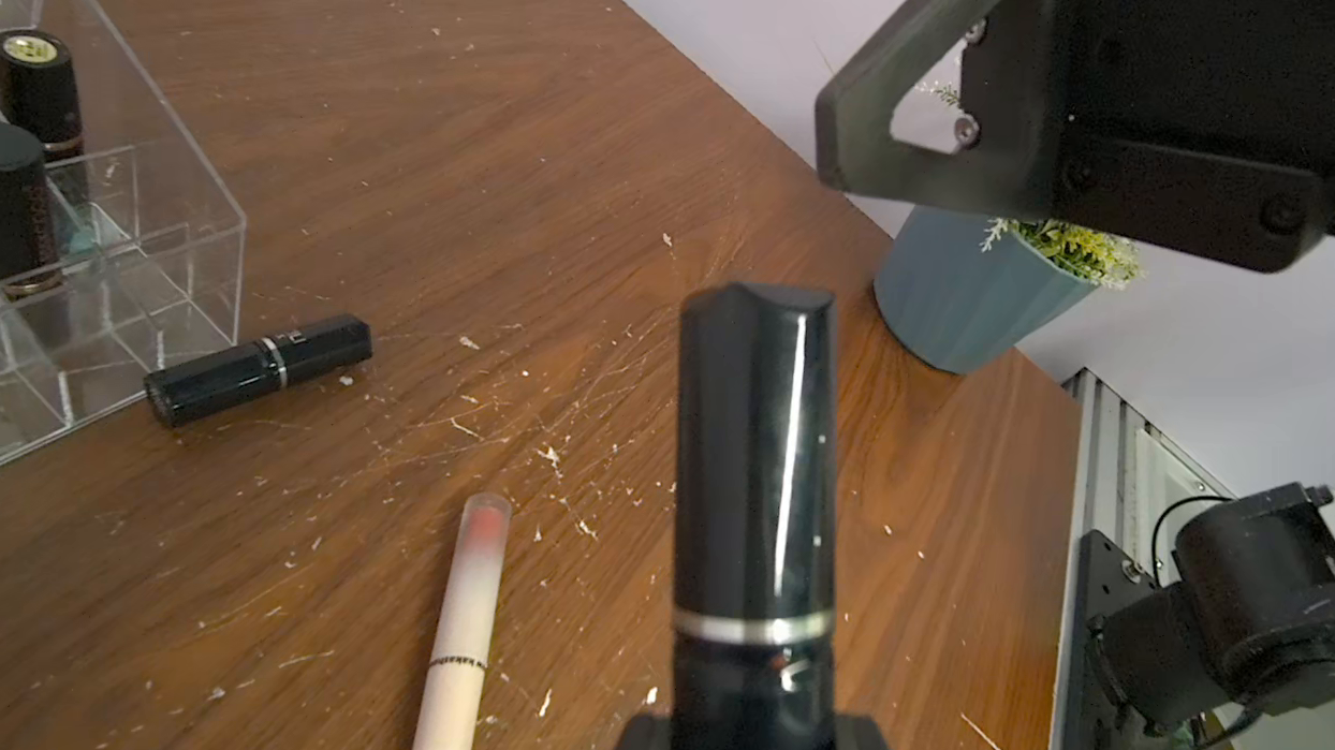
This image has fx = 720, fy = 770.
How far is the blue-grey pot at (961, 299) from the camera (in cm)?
48.7
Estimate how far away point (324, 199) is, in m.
0.361
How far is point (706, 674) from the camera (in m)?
0.083
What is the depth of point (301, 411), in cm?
29.2
